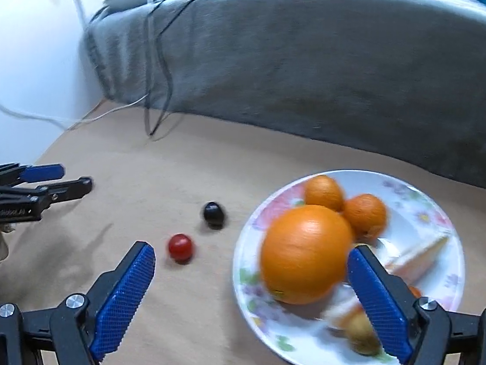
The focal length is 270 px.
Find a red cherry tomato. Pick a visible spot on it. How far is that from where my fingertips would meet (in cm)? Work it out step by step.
Where the fingertips would meet: pixel (251, 248), depth ≈ 12.9 cm
Red cherry tomato: pixel (180, 248), depth ≈ 22.3 cm
Ahead = object depth - fingertip depth = 22.3 - 12.9 = 9.4 cm
Right of the fingertips ≈ -6.1 cm
Down from the fingertips ≈ 2.8 cm
Distance = √(ahead² + right² + down²) = √(9.4² + (-6.1)² + 2.8²) = 11.6 cm
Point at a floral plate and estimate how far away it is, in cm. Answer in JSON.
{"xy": [296, 332], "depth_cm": 15.6}
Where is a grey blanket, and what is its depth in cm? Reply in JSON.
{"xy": [424, 78], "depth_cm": 20.4}
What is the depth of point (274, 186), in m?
0.28
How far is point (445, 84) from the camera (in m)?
0.19
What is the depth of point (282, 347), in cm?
14.1
